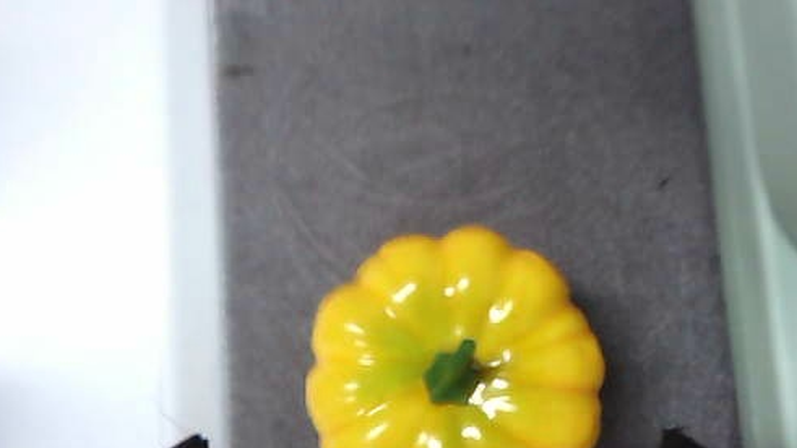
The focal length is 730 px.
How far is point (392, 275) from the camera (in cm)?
18.6
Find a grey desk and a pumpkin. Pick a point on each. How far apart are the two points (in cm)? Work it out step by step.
Grey desk: pixel (439, 90), depth: about 24.0 cm
Pumpkin: pixel (455, 375), depth: about 16.6 cm
Offset across the image: about 8.4 cm
Depth offset = 24.0 - 16.6 = 7.4 cm
Straight-line distance = sqrt(offset across the image^2 + depth offset^2) = sqrt(8.4^2 + 7.4^2) = 11.2 cm
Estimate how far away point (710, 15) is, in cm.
20.0
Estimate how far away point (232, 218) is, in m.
0.235
